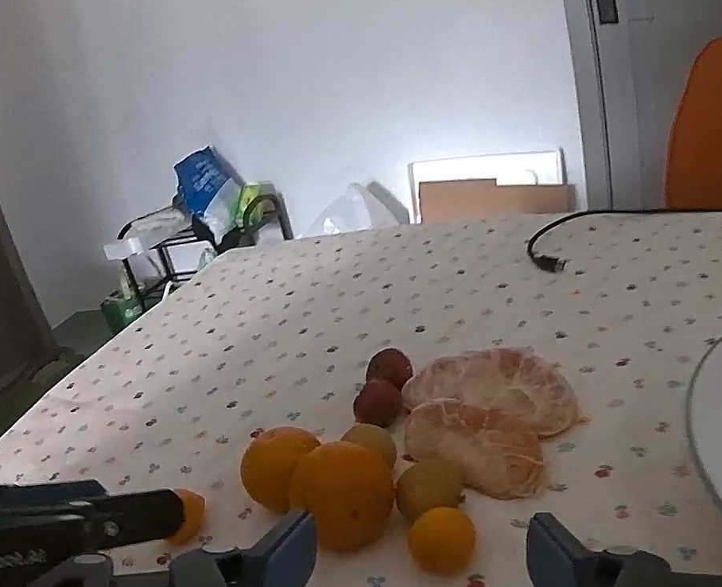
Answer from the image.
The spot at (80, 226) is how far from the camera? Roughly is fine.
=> Maybe 246 centimeters.
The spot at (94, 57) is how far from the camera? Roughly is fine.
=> Maybe 205 centimeters.
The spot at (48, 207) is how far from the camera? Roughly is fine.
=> Maybe 249 centimeters.
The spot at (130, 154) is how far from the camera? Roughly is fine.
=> Maybe 219 centimeters.
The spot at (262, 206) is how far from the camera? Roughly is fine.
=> Maybe 195 centimeters.
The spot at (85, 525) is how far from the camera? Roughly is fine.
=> Maybe 16 centimeters.
